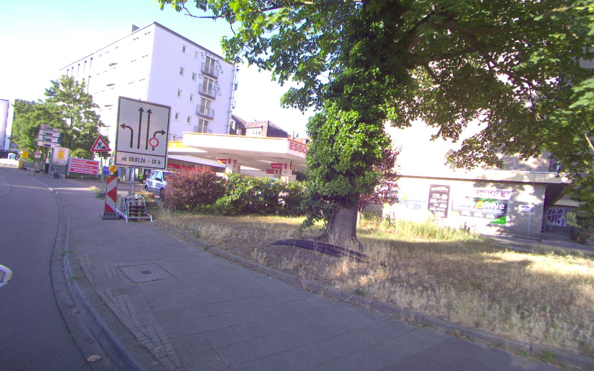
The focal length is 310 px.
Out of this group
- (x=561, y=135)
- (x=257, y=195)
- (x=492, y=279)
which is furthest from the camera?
(x=257, y=195)

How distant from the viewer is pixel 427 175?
23.5 meters

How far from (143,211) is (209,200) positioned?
2464 mm

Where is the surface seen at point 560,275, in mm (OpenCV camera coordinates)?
(5443, 1640, 6331)

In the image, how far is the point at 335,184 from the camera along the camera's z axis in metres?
5.62

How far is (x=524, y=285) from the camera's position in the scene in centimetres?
525

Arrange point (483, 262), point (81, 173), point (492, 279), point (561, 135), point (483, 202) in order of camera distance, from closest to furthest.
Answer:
point (492, 279), point (561, 135), point (483, 262), point (483, 202), point (81, 173)

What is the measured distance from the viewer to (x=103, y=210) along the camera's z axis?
10.8 meters

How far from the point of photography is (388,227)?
12021 millimetres

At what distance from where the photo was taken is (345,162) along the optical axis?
5.53 m

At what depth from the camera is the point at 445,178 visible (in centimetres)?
2307

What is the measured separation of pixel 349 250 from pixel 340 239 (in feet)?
1.24

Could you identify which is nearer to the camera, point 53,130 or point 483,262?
point 483,262

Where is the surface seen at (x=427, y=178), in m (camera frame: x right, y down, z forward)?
(10.08, -1.17, 23.88)

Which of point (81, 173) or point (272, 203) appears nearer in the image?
point (272, 203)

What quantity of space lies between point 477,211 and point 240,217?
1837 centimetres

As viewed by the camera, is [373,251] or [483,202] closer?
[373,251]

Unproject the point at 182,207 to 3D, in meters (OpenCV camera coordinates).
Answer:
(-3.92, 0.46, 10.39)

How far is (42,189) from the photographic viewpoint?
63.3 ft

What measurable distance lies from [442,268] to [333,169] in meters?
2.75

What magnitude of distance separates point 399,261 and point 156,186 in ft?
44.2

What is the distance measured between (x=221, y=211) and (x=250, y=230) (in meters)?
3.12

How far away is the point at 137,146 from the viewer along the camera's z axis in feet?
31.0
